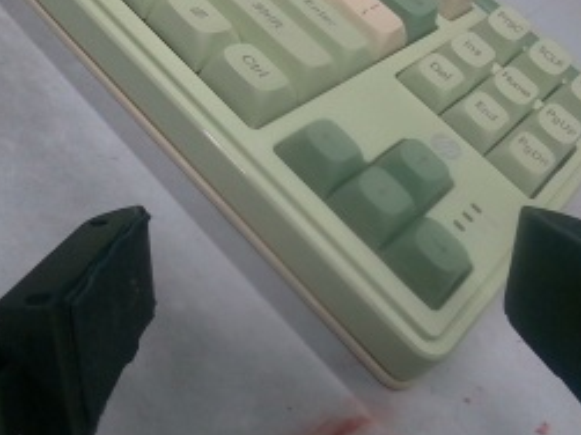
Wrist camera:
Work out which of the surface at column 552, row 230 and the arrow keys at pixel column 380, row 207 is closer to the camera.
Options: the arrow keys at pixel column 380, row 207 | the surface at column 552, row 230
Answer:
the surface at column 552, row 230
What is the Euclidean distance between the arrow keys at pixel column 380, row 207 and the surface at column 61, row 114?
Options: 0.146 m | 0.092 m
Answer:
0.092 m
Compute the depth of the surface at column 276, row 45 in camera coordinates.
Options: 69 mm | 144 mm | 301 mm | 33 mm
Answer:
144 mm
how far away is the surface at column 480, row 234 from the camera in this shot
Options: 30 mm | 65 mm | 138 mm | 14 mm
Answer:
138 mm
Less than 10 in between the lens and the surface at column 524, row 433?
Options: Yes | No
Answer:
Yes
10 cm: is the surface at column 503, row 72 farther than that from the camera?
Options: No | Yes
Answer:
Yes
